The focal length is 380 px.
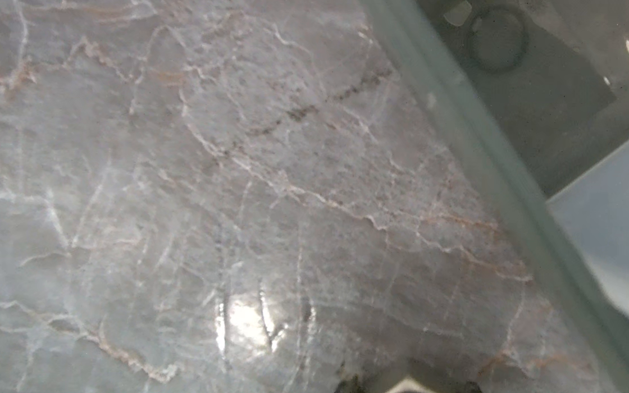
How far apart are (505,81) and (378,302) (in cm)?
6.2

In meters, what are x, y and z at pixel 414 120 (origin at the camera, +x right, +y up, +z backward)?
(0.026, 0.018, -0.092)

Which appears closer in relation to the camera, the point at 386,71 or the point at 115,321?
the point at 386,71

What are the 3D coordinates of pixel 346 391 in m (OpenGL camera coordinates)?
(0.008, -0.041, -0.088)

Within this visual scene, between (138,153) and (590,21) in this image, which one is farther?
(138,153)

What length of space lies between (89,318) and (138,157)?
0.042 m

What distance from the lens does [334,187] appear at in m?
0.098

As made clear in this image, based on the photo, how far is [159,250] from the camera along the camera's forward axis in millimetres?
110

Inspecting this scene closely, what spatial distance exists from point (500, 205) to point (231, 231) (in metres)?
0.069

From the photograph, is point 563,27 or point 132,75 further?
point 132,75

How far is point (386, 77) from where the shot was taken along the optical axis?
0.093 meters

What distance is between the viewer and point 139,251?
111 millimetres

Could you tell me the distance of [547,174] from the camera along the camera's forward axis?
0.083 m

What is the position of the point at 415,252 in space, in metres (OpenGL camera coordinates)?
(0.027, -0.013, -0.094)

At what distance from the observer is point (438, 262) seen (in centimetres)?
9.3

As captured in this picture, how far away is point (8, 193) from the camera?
4.66 inches

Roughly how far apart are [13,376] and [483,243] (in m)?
0.127

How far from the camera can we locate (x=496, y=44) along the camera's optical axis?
0.084m

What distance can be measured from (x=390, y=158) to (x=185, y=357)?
0.072 m

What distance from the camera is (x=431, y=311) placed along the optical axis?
9.4 centimetres

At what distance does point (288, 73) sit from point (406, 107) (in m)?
0.031
